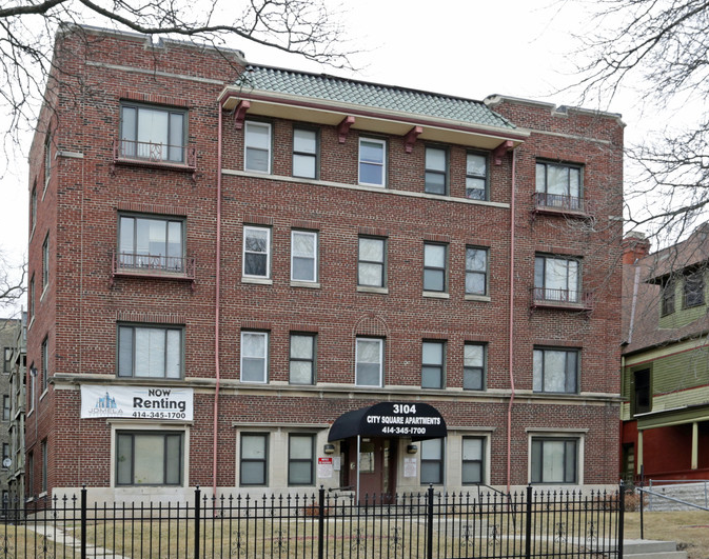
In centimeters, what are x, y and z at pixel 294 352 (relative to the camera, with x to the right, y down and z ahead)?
(-181, 219, 3203)

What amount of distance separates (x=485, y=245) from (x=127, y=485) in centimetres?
1365

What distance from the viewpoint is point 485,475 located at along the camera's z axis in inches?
1337

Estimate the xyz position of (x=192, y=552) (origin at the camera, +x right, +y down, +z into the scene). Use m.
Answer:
(-2.96, 4.98, 19.27)

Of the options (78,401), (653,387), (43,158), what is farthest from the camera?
(653,387)

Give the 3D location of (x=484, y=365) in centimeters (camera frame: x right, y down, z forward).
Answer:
(417, 278, 3448)

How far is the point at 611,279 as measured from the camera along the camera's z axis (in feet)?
116

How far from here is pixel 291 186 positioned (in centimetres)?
3212

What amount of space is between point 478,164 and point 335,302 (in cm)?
696

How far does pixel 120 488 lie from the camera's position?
29.2 m

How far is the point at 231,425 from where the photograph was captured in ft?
101

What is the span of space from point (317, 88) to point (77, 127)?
7.67m

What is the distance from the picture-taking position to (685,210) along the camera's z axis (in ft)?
56.8

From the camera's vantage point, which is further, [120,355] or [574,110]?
[574,110]

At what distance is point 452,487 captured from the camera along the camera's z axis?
3341cm

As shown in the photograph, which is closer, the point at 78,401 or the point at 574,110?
the point at 78,401

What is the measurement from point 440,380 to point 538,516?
630 cm

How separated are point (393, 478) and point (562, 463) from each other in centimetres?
624

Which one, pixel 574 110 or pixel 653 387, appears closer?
pixel 574 110

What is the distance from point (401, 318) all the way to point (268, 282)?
4507 mm

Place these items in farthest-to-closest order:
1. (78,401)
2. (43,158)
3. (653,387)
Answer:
(653,387) → (43,158) → (78,401)

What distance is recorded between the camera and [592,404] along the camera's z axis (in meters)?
35.9

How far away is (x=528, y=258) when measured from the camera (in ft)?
116
